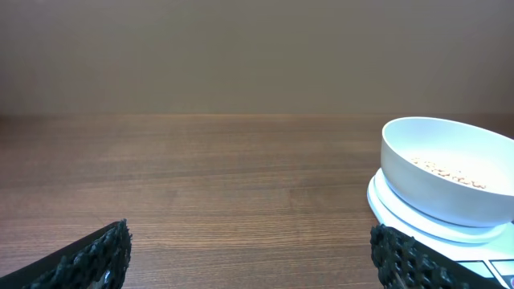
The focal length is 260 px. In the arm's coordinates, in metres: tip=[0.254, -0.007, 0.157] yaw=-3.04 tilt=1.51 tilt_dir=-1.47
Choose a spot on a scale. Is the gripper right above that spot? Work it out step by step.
Scale: at (479, 247)
Spot straight below the gripper: below the picture
Error right in the picture ≈ 0.239 m
Error up in the picture ≈ 0.118 m
Picture right, in the arm's axes = (cos(yaw), sin(yaw)) = (cos(-3.04), sin(-3.04)) = (-0.995, -0.101)
Picture up, in the arm's axes = (-sin(yaw), cos(yaw)) = (0.101, -0.995)
Move = error right × picture right + error up × picture up = 0.239 × (-0.995, -0.101) + 0.118 × (0.101, -0.995) = (-0.226, -0.142) m
Goal = tip + move = (0.254, -0.007) + (-0.226, -0.142) = (0.028, -0.149) m
Distance to move = √((-0.226)² + (-0.142)²) = 0.267 m
Lined up (within 0.02 m)? 0.267 ≥ 0.02, so no
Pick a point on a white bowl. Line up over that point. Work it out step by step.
White bowl: at (464, 148)
Spot straight below the gripper: below the picture
Error right in the picture ≈ 0.286 m
Error up in the picture ≈ 0.237 m
Picture right, in the arm's axes = (cos(yaw), sin(yaw)) = (cos(-3.04), sin(-3.04)) = (-0.995, -0.101)
Picture up, in the arm's axes = (-sin(yaw), cos(yaw)) = (0.101, -0.995)
Move = error right × picture right + error up × picture up = 0.286 × (-0.995, -0.101) + 0.237 × (0.101, -0.995) = (-0.261, -0.265) m
Goal = tip + move = (0.254, -0.007) + (-0.261, -0.265) = (-0.007, -0.272) m
Distance to move = √((-0.261)² + (-0.265)²) = 0.372 m
Lined up to begin with (within 0.02 m)? 0.372 ≥ 0.02, so no
